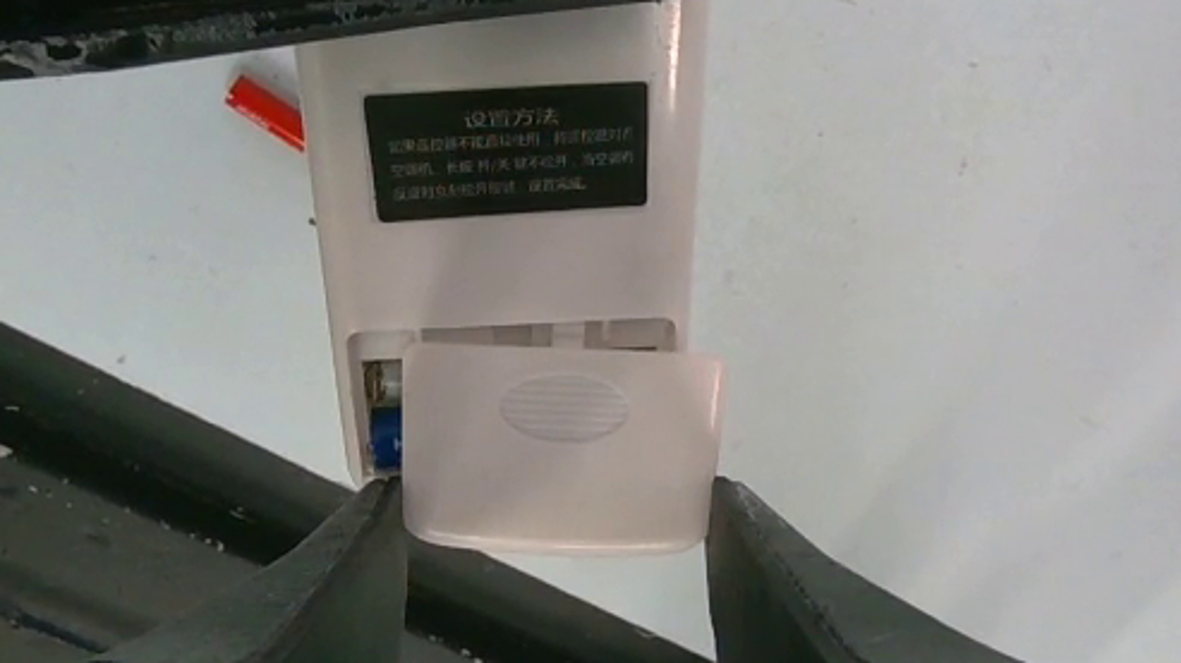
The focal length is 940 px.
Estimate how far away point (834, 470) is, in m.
0.358
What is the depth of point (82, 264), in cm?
29.6
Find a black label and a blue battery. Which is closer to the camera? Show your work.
Black label: pixel (533, 147), depth ≈ 12.7 cm
Blue battery: pixel (382, 420), depth ≈ 14.8 cm
Depths: 12.7 < 14.8
Closer: black label
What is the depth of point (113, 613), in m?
0.341
